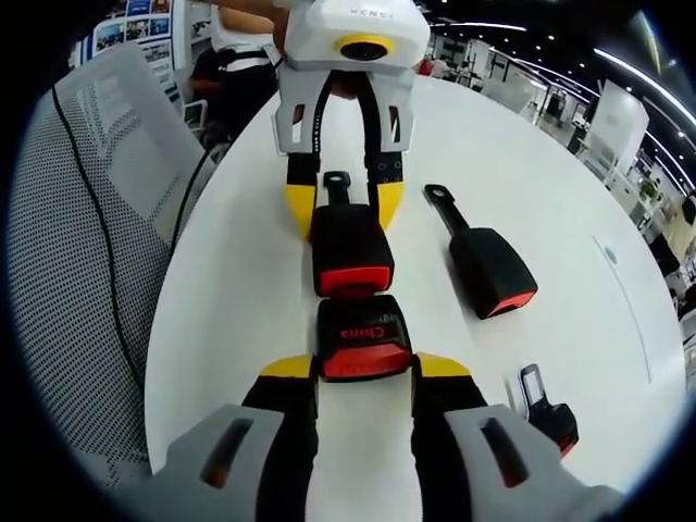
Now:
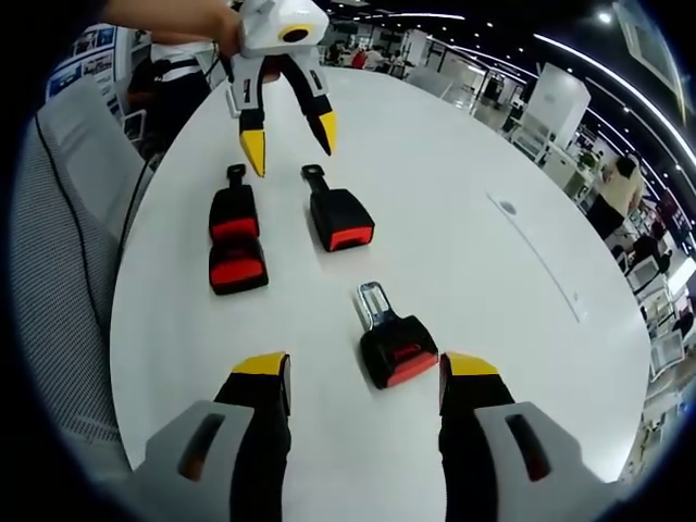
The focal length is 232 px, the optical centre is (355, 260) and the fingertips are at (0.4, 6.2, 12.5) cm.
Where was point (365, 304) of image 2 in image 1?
[522, 390]
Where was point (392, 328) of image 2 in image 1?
[546, 420]
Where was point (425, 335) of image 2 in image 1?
[574, 425]
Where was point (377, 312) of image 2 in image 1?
[535, 402]
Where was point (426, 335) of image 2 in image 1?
[574, 425]
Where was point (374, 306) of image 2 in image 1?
[532, 394]
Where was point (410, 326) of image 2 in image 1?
[562, 417]
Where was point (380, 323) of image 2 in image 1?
[535, 413]
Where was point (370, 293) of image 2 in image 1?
[528, 379]
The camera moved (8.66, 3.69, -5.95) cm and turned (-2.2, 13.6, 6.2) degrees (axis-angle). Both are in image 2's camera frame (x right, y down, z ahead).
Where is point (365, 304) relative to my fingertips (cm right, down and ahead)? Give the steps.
In image 1: (522, 390)
Lens distortion: too large to triangulate
Depth by eye ≈ 19.7 cm
Right of the camera = (x − centre x) × depth / focal length = (365 − 355) × 19.7 / 232 = 0.8 cm
Down from the camera = (y − centre y) × depth / focal length = (304 − 260) × 19.7 / 232 = 3.7 cm
Offset = (right, down, depth) − fingertips = (0.8, 3.7, 19.7) − (0.4, 6.2, 12.5) = (0.4, -2.5, 7.2) cm
Between the fingers? no
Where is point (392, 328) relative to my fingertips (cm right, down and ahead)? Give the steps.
In image 1: (546, 420)
Lens distortion: too large to triangulate
Depth by eye ≈ 16.7 cm
Right of the camera ≈ 2.7 cm
Down from the camera ≈ 5.1 cm
Offset = (right, down, depth) − fingertips = (2.7, 5.1, 16.7) − (0.4, 6.2, 12.5) = (2.3, -1.1, 4.2) cm
Between the fingers? no
